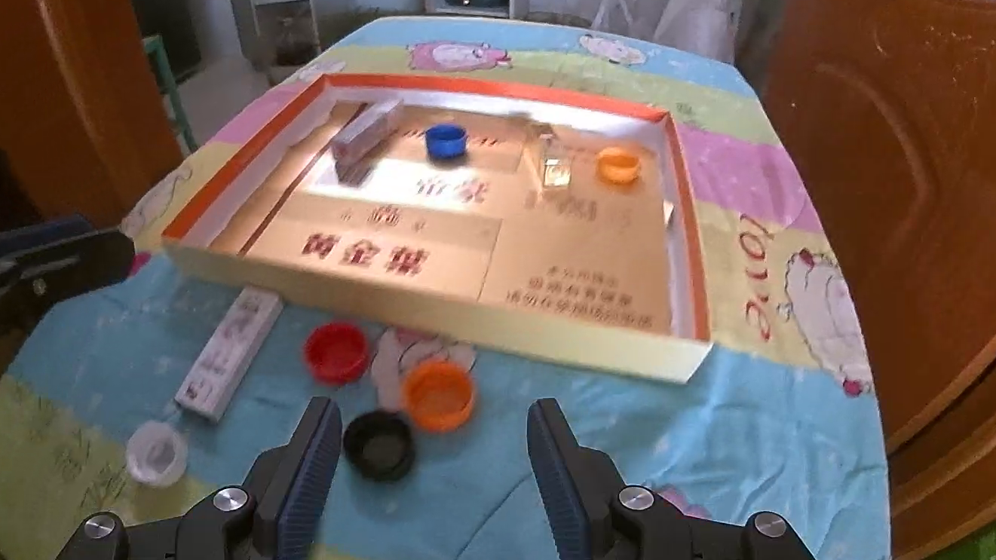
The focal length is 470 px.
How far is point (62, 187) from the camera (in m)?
0.257
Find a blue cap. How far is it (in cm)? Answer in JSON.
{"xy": [445, 142], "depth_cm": 33.4}
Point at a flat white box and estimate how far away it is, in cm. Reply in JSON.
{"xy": [230, 353], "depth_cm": 21.3}
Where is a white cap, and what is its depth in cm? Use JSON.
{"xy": [157, 452], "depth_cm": 18.2}
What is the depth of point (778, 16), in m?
0.991
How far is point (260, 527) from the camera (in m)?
0.069
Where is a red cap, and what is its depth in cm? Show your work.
Pixel: (335, 350)
Endpoints: (305, 364), (369, 343)
Apparent size = √((369 − 305)² + (364 − 343)²) = 67 px
True size ≈ 3.2 cm
Distance from the camera = focal length × true size ÷ apparent size = 470 × 3.2 ÷ 67 = 22.4 cm
